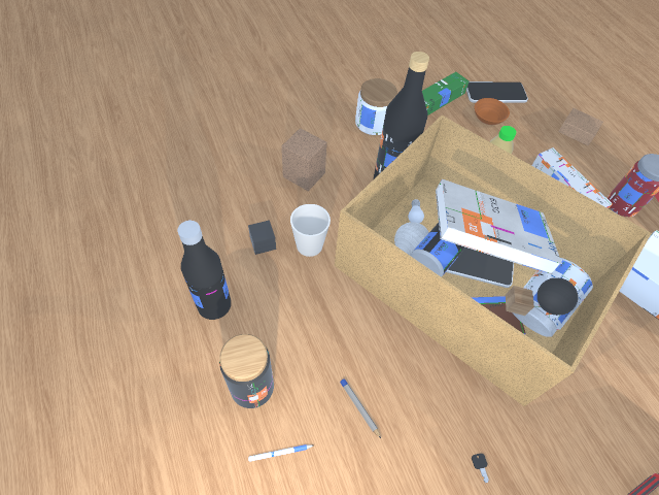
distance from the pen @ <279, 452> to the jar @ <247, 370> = 164 mm.
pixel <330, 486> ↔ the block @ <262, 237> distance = 427 mm.
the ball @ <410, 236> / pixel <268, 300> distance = 280 mm.
